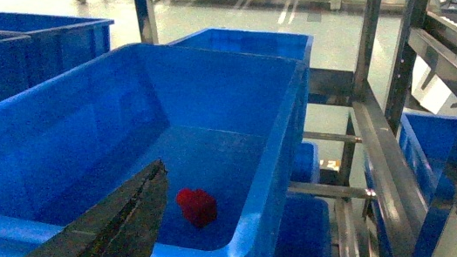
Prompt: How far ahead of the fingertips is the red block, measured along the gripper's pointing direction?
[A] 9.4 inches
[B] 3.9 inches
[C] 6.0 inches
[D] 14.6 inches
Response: A

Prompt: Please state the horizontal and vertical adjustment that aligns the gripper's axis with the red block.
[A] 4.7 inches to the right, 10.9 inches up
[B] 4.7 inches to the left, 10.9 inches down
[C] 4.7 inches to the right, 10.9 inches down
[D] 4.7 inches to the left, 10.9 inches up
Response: B

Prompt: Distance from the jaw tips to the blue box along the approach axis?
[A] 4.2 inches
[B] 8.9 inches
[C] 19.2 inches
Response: B

